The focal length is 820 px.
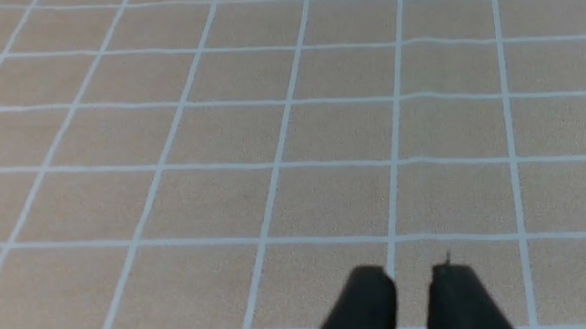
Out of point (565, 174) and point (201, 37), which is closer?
point (565, 174)

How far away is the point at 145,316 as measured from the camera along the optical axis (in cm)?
27.9

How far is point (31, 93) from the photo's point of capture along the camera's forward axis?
1.210 feet

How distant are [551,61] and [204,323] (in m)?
0.18

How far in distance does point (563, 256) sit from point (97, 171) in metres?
0.18

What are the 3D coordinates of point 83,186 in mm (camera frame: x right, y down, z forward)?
(-79, 8, 325)

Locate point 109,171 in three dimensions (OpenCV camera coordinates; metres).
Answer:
(-0.070, 0.002, 0.329)

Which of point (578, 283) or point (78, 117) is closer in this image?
point (578, 283)

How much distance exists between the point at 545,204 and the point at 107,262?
0.509 ft

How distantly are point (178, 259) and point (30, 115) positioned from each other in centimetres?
10.9

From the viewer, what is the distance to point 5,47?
1.296ft

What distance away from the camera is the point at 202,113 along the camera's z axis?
0.35 m

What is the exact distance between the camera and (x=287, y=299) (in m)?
0.28

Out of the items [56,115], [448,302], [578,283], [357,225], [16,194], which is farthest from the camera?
[56,115]

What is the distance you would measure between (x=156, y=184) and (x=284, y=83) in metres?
0.07

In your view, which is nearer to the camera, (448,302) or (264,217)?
(448,302)

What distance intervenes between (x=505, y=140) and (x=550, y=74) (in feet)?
0.15

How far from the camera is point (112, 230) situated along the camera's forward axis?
1.009ft

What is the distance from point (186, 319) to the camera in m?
0.28

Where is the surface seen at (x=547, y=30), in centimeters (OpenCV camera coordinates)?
(11.5, -6.1, 35.9)

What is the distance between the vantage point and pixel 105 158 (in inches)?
13.17

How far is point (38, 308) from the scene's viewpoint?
0.941 feet

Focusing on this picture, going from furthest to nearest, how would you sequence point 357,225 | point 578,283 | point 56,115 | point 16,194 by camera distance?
point 56,115 > point 16,194 > point 357,225 > point 578,283
